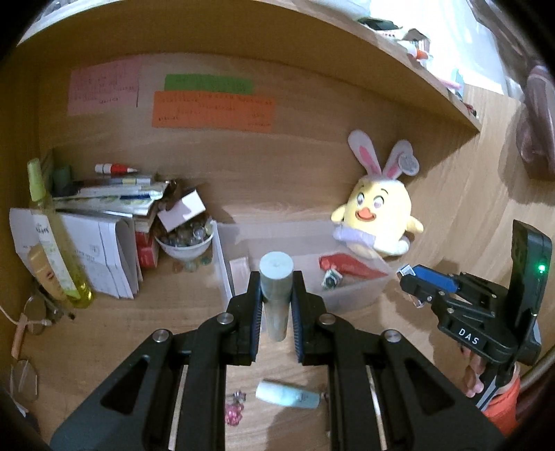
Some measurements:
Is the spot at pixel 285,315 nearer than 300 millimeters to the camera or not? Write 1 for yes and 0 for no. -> 1
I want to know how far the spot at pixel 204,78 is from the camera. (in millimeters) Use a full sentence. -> From the viewpoint of this photo, the spot at pixel 204,78 is 266 millimeters away.
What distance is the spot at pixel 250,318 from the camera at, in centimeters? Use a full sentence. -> The estimated depth of the spot at pixel 250,318 from the camera is 8.2 centimeters.
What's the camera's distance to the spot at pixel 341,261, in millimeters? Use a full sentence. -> The estimated depth of the spot at pixel 341,261 from the camera is 376 millimeters.
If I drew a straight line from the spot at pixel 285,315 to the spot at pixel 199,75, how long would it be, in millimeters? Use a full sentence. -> Measured point to point, the spot at pixel 285,315 and the spot at pixel 199,75 are 347 millimeters apart.
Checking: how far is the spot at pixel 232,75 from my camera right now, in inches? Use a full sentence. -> The distance from the camera to the spot at pixel 232,75 is 11.0 inches.
